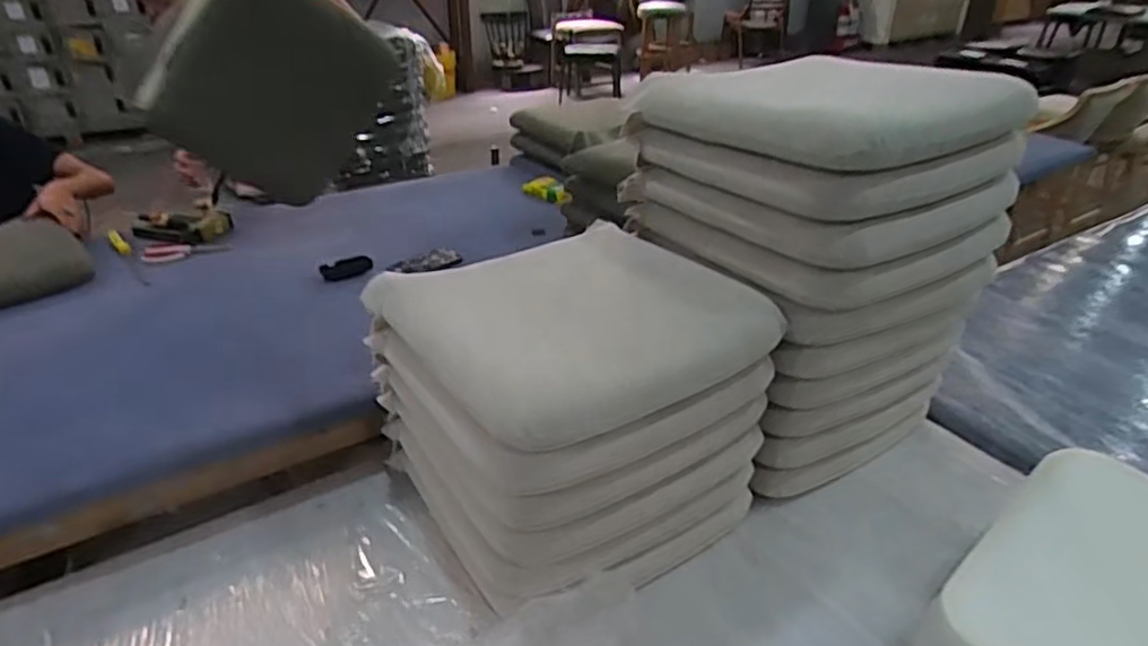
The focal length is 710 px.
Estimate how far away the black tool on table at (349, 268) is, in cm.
155.8
